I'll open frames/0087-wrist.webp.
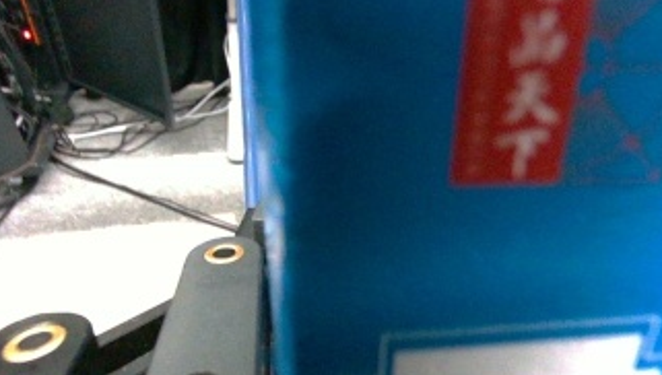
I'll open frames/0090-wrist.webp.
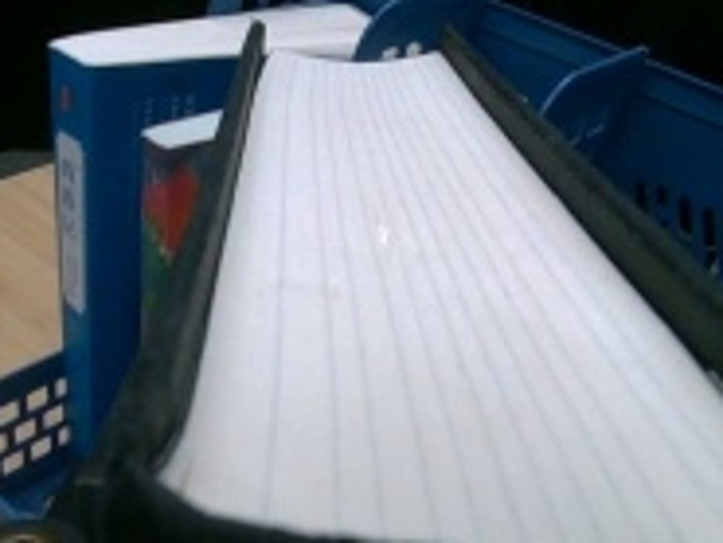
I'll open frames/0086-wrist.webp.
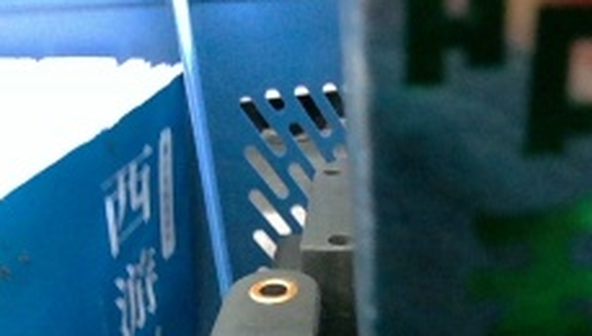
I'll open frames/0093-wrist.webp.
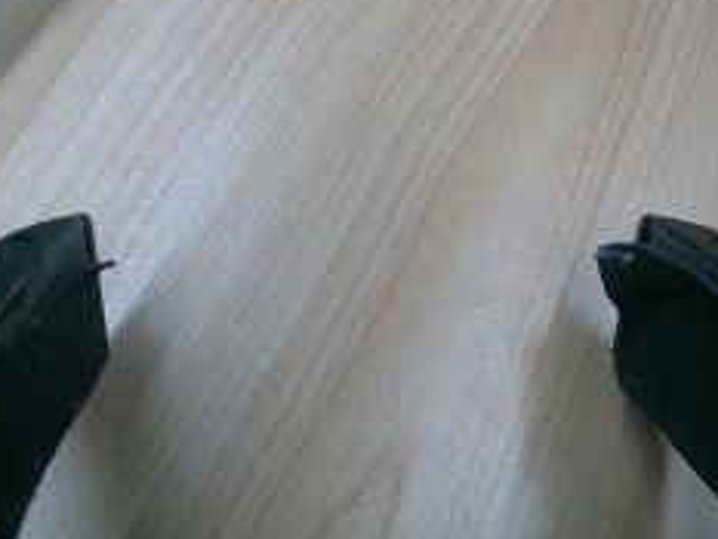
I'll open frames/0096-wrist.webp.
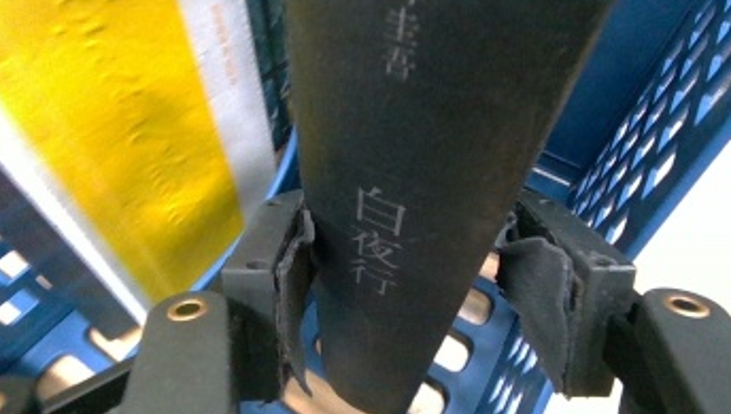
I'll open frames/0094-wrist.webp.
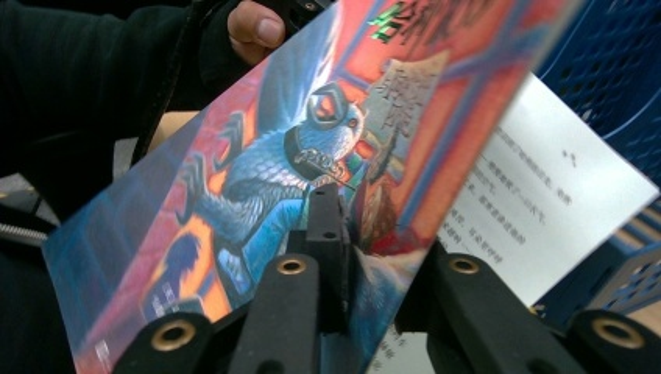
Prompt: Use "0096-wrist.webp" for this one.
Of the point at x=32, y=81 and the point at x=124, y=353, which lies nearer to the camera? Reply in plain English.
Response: Closer: the point at x=32, y=81

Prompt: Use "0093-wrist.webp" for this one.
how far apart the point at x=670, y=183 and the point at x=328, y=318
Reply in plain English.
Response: ~0.2 ft

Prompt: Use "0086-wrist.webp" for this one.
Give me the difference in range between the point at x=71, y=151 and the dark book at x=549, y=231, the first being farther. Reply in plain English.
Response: Just about 0.3 ft.

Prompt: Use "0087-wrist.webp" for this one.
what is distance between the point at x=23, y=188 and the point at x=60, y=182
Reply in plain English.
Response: 0.3 ft

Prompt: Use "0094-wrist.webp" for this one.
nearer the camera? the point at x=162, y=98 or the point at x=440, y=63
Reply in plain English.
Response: The point at x=440, y=63, it seems.

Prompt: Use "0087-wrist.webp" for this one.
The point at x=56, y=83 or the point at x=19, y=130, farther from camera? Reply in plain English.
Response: The point at x=56, y=83 is the more distant one.

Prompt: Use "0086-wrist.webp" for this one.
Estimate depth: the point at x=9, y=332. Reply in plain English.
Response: Maybe 0.4 ft.

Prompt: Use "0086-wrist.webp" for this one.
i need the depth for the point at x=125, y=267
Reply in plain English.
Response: Looks like 0.5 ft.

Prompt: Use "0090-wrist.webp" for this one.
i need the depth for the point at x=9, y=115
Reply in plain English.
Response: Depth: 5.1 ft.

